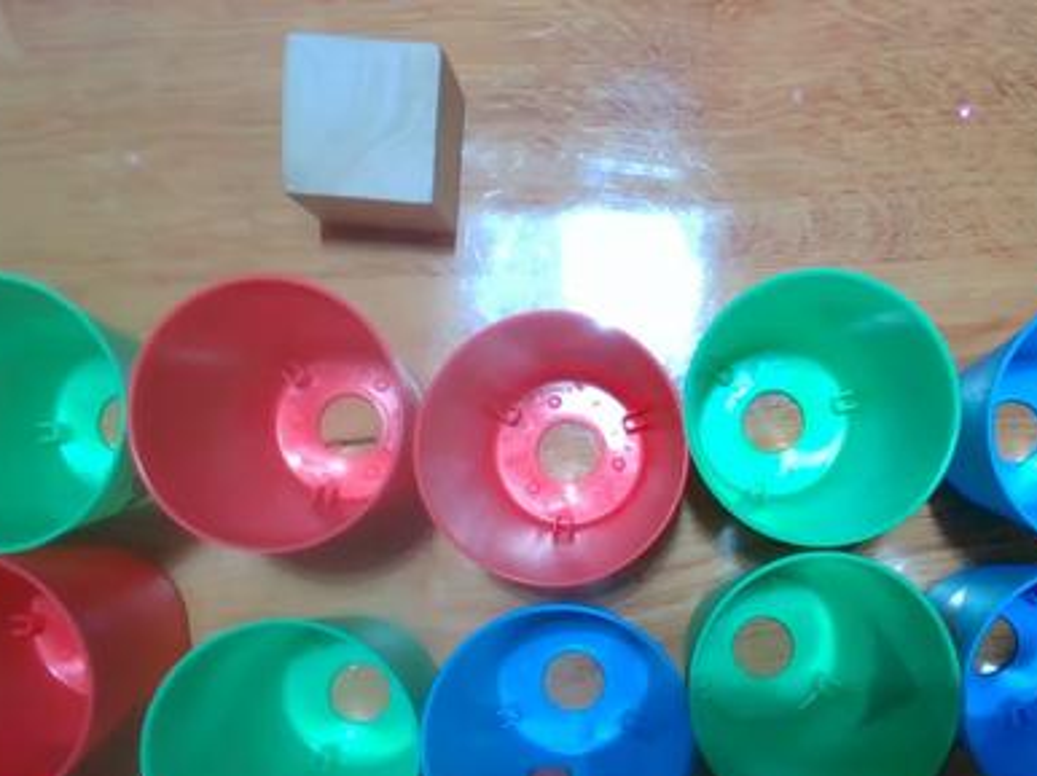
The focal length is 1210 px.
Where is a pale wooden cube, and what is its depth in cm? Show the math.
Pixel: (369, 127)
Opposite edges: (283, 129), (460, 138)
Size in pixels = √((460 − 283)² + (138 − 129)²) = 177 px
Real size ≈ 5.6 cm
Depth = focal length × real size / size in pixels = 1210 × 5.6 / 177 = 38.3 cm
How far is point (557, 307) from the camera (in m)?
0.43
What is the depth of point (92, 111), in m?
0.42
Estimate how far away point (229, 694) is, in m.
0.38
